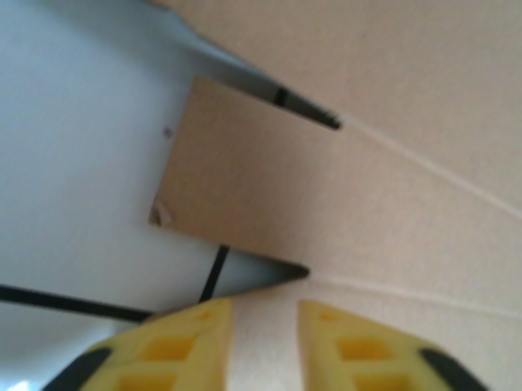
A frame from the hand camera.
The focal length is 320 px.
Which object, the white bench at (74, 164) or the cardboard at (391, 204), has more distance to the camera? the cardboard
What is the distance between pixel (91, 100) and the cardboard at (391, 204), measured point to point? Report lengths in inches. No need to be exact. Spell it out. five inches
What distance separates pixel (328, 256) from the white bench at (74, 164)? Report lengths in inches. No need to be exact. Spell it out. four inches
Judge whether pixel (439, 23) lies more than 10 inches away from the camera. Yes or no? no
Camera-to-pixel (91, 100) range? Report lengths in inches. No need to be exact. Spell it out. three inches
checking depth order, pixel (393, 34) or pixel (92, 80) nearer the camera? pixel (92, 80)
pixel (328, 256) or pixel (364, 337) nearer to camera pixel (364, 337)
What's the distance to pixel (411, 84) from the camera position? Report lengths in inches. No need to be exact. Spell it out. six inches
